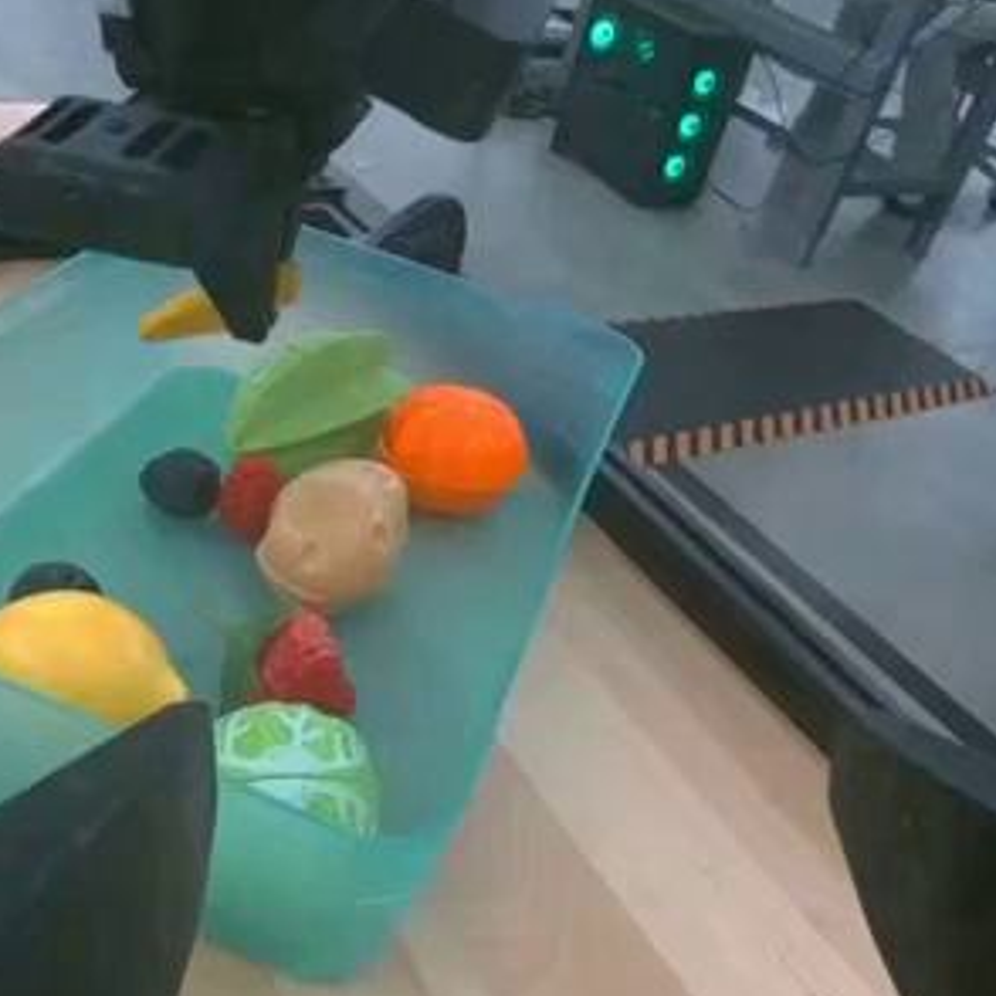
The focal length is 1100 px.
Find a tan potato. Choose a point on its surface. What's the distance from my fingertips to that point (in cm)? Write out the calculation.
Where the fingertips would meet: at (514, 771), depth ≈ 10.9 cm
Tan potato: at (337, 523), depth ≈ 33.9 cm
Ahead = object depth - fingertip depth = 33.9 - 10.9 = 23.0 cm
Right of the fingertips ≈ -3.2 cm
Down from the fingertips ≈ -3.7 cm
Total distance = √(ahead² + right² + down²) = √(23.0² + (-3.2)² + (-3.7)²) = 23.5 cm
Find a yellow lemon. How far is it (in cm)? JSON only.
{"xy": [59, 641], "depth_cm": 27.4}
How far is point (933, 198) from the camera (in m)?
3.30
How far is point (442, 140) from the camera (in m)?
3.10
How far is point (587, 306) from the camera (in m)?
2.47
